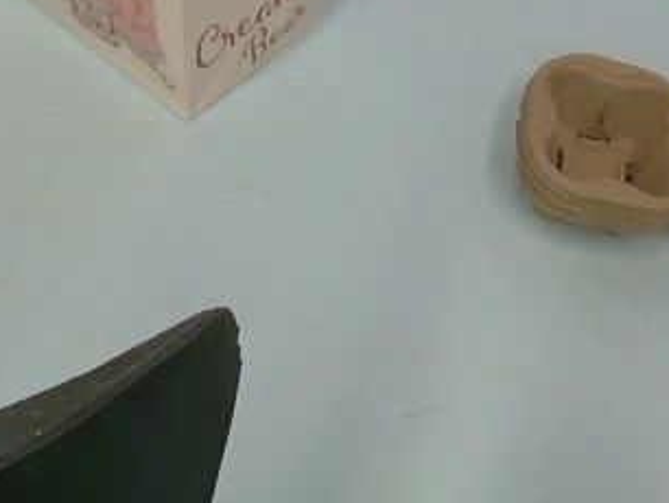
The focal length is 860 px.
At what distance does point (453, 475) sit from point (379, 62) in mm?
268

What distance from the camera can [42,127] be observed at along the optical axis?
0.507 m

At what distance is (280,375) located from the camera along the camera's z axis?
1.469 ft

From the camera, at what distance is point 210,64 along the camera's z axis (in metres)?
0.493

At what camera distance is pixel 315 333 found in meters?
0.460

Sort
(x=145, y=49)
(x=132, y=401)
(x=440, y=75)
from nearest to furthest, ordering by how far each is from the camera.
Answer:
(x=132, y=401) < (x=145, y=49) < (x=440, y=75)

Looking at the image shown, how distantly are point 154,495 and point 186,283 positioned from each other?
353 millimetres

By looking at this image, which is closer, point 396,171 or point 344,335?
point 344,335

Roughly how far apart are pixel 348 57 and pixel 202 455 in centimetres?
44.5

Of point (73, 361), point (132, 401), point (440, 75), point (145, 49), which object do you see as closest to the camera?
point (132, 401)

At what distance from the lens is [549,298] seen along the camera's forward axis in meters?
0.481

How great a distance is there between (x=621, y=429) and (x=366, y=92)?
25.6 centimetres

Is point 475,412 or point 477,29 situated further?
point 477,29

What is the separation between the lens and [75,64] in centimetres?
53.0

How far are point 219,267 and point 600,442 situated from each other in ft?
0.733

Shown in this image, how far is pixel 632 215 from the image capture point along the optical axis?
45.0 centimetres

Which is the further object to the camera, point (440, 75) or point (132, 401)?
point (440, 75)

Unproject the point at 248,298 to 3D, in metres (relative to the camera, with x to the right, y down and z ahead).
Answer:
(-0.044, 0.024, 0.467)

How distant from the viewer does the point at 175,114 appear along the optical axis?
0.519 m

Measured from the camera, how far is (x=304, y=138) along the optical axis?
519mm

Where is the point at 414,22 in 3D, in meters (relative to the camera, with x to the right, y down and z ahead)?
(0.054, -0.154, 0.574)

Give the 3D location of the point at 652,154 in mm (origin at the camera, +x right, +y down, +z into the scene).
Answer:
(190, -58, 489)

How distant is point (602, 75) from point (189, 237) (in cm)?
25.3
